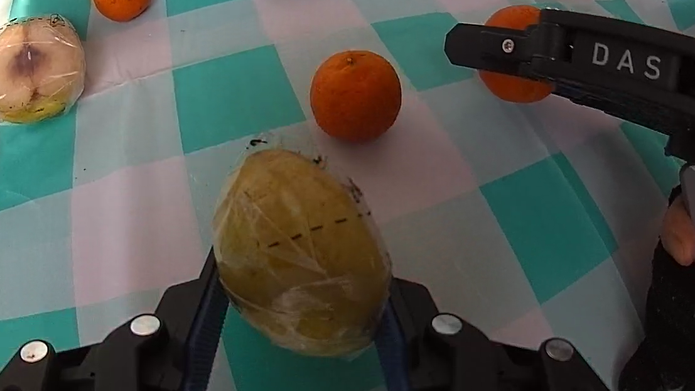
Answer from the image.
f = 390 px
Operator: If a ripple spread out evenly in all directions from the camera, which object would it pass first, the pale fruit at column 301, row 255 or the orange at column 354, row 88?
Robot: the pale fruit
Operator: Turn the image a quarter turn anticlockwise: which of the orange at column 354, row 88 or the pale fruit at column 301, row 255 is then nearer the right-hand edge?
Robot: the pale fruit
